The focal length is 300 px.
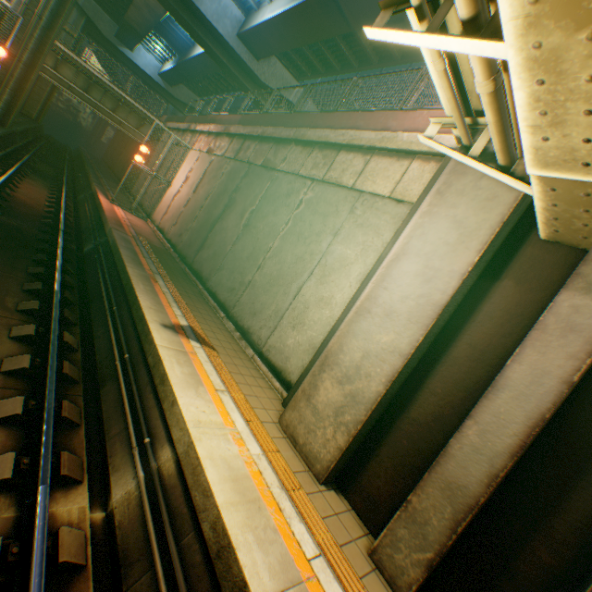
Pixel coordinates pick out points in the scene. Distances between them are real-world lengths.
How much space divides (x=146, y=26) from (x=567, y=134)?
39217 millimetres

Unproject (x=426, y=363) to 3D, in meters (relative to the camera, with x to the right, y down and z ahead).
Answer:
(1.93, 0.99, 4.37)

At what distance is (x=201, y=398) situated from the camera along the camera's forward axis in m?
4.65

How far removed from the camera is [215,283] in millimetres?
10023

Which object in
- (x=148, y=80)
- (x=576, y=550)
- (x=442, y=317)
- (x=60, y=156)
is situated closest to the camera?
(x=576, y=550)

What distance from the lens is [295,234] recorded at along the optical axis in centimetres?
816

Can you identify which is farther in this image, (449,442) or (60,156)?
(60,156)

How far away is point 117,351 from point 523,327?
6.79 m

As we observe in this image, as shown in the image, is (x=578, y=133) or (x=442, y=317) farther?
(x=442, y=317)

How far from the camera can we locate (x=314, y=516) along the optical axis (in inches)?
147

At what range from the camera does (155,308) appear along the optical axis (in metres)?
6.75

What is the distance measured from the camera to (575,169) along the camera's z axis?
261cm

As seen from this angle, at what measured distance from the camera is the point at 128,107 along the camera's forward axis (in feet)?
75.5

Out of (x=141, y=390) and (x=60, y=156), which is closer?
(x=141, y=390)

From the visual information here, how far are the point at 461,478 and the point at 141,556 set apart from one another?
3.65 meters

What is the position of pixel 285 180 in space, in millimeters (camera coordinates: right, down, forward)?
(-338, -3657, 9398)

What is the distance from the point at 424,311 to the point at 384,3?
3844 mm

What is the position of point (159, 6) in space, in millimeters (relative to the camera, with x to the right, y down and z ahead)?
(-10890, -23071, 23625)

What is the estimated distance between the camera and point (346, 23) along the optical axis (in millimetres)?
14664

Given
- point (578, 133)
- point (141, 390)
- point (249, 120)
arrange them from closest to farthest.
point (578, 133) → point (141, 390) → point (249, 120)

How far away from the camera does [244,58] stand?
21828 mm

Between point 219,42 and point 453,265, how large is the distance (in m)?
26.0

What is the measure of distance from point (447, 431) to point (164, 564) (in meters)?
3.63
